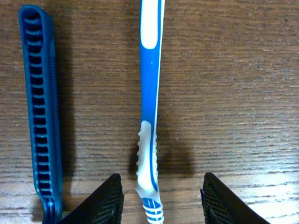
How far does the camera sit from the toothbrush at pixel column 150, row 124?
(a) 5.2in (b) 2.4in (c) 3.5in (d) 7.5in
c
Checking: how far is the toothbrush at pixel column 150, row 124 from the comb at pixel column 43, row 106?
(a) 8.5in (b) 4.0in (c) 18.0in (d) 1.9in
d
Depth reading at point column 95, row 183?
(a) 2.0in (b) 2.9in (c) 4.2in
c
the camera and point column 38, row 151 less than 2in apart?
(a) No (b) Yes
a
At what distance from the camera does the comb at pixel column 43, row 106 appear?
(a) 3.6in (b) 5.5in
a
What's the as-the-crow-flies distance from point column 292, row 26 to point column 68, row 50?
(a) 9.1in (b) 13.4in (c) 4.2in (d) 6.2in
c
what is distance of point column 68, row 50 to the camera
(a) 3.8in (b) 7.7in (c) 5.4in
a
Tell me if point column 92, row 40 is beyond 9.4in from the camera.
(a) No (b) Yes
a
